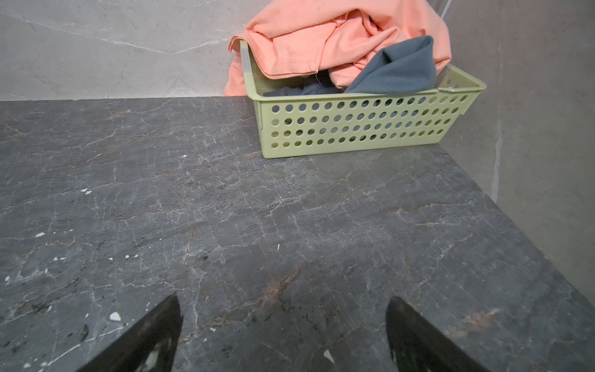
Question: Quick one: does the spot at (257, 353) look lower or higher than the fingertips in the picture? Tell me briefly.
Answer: In the picture, the spot at (257, 353) appears lower than the fingertips.

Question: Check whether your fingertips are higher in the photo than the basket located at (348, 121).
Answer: No.

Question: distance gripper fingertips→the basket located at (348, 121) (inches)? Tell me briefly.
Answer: 8.5 inches away.

